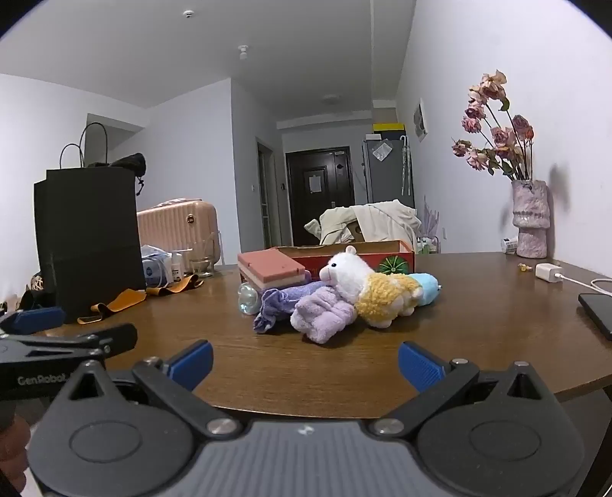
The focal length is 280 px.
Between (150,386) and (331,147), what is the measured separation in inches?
208.84

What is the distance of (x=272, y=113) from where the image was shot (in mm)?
4168

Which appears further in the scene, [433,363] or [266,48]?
[266,48]

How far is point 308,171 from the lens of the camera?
4985 mm

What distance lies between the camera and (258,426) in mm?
56

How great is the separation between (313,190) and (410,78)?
3.01 m

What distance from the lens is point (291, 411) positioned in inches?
7.78

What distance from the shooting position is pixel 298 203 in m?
5.14

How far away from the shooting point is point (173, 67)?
2.22 metres

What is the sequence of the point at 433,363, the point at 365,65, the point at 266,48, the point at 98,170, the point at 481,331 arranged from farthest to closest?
1. the point at 365,65
2. the point at 266,48
3. the point at 98,170
4. the point at 481,331
5. the point at 433,363

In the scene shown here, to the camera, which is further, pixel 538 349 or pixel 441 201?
pixel 441 201

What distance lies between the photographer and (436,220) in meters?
2.25

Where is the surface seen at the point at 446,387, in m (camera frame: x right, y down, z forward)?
(0.040, 0.032, 0.071)

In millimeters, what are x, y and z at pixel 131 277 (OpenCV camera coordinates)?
(-436, 5, 607)

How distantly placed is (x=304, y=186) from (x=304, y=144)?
2.654 feet

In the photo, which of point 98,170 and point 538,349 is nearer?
point 538,349

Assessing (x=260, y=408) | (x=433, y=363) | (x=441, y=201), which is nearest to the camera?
(x=433, y=363)

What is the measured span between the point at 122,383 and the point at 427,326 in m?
0.33

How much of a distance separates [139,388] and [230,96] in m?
3.58

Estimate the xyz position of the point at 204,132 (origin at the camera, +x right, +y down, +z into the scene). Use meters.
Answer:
(-1.238, -1.709, 2.933)

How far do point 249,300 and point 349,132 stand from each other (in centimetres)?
505.2

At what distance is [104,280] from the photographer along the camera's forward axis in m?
0.53

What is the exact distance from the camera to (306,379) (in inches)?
9.62
